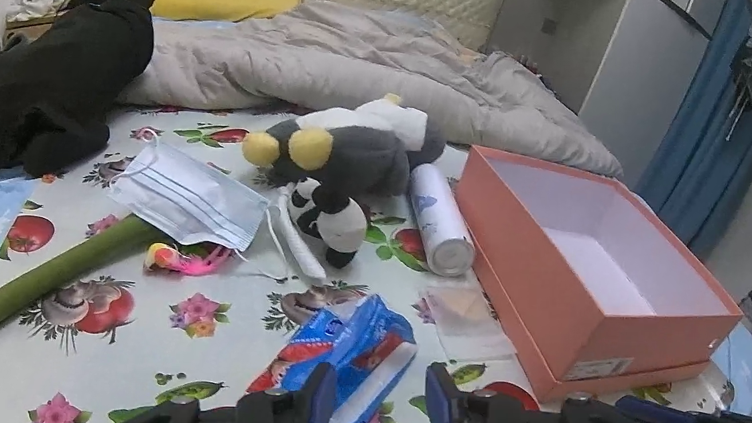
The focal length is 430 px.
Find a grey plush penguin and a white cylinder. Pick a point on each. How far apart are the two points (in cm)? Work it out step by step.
Grey plush penguin: pixel (359, 149), depth ≈ 50.3 cm
White cylinder: pixel (440, 218), depth ≈ 53.1 cm
Offset across the image ≈ 12.8 cm
Depth offset = 53.1 - 50.3 = 2.8 cm
Straight-line distance = √(offset across the image² + depth offset²) = √(12.8² + 2.8²) = 13.1 cm
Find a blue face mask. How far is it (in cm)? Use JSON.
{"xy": [188, 195], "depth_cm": 43.6}
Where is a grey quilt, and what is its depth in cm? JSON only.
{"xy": [337, 63], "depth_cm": 78.0}
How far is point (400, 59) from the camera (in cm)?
101.2
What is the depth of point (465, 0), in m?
1.792
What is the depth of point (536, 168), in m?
0.617
